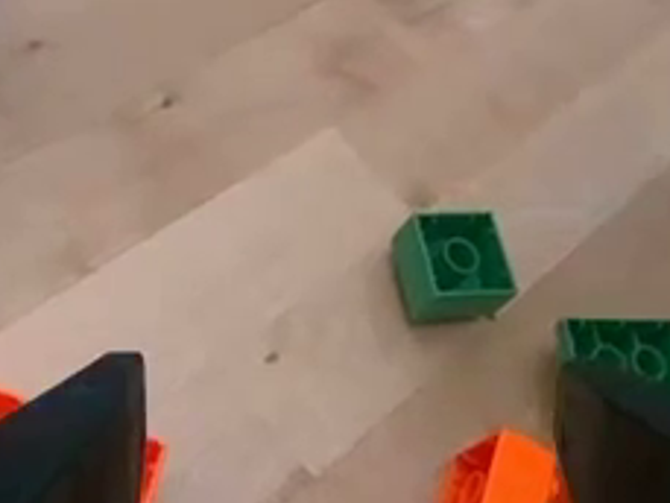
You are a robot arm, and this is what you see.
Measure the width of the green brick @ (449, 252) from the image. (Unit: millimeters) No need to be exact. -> 40 mm
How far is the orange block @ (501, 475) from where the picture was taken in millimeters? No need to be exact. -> 277 mm
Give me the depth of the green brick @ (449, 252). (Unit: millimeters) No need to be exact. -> 333 mm
